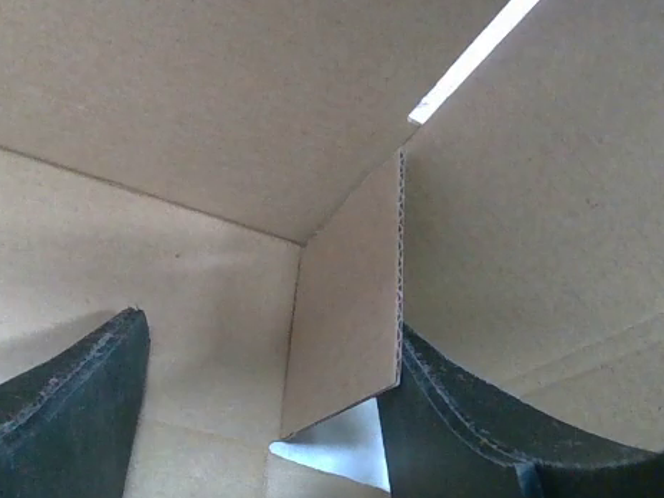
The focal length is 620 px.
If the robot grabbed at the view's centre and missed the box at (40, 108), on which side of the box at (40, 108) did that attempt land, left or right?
Right

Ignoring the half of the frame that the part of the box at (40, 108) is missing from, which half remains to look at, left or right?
Left

